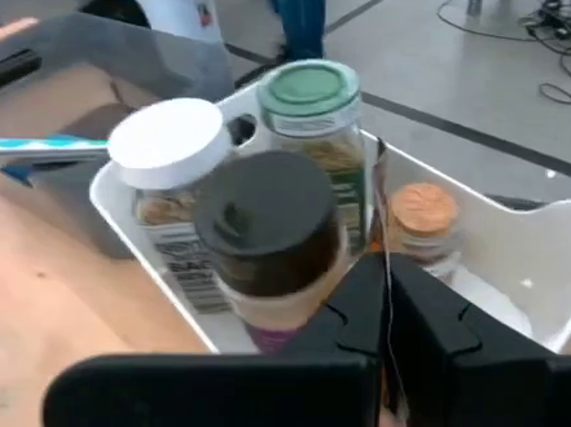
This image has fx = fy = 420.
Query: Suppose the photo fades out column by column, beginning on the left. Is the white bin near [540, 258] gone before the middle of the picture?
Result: No
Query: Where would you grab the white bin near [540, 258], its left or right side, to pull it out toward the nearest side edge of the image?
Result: Right
